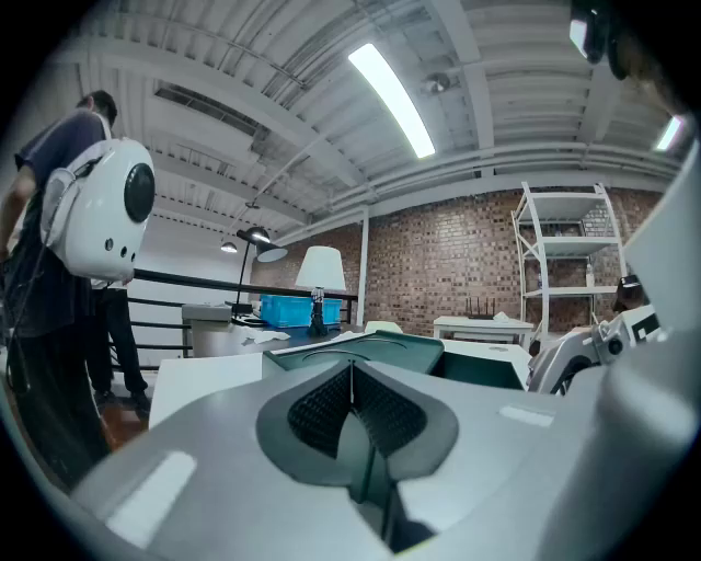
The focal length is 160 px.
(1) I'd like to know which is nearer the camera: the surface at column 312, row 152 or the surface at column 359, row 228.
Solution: The surface at column 312, row 152.
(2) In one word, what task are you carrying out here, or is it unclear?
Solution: Unclear
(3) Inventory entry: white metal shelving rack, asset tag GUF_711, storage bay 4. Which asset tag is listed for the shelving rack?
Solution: The shelving rack's asset tag is GUF_711.
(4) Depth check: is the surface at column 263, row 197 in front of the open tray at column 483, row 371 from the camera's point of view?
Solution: No.
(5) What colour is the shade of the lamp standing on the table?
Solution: The lamp's shade is white.
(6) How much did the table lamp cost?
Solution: Can't tell from the photo.
